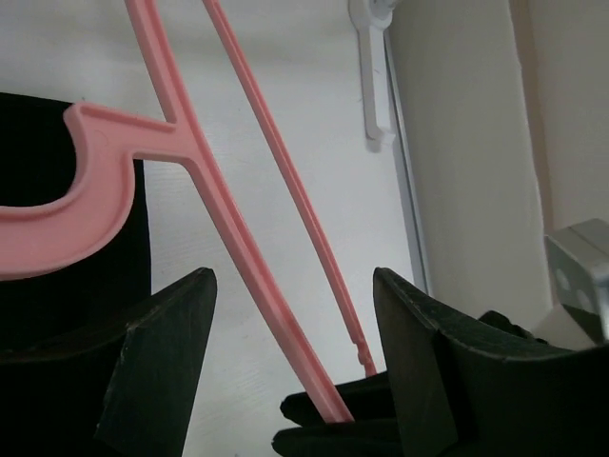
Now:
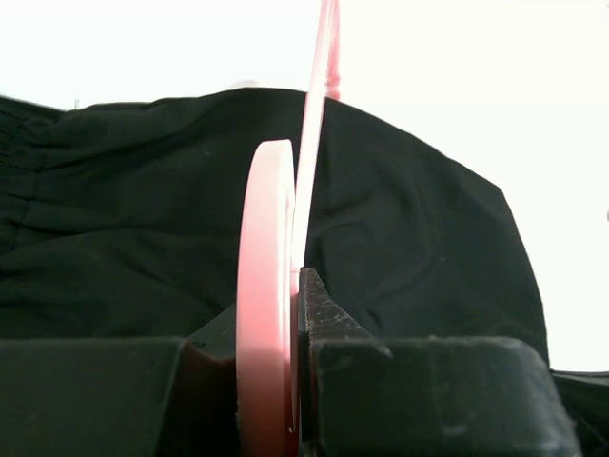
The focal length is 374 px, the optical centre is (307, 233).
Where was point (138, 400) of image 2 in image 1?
on the gripper
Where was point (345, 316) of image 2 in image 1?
on the gripper
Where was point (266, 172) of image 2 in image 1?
moved
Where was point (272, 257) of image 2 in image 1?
moved
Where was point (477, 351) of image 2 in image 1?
on the gripper
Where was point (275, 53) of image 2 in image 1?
out of view
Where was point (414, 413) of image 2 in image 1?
on the gripper
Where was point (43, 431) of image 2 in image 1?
on the gripper
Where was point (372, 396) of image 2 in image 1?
on the gripper
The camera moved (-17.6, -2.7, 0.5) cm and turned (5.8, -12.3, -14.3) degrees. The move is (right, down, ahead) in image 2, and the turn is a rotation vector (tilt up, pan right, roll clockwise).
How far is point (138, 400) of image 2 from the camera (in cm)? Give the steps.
In image 1: it moves with the camera, so can't triangulate
Depth ≈ 3.0 cm
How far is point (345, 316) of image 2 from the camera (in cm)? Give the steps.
In image 1: it moves with the camera, so can't triangulate
Depth ≈ 9.3 cm
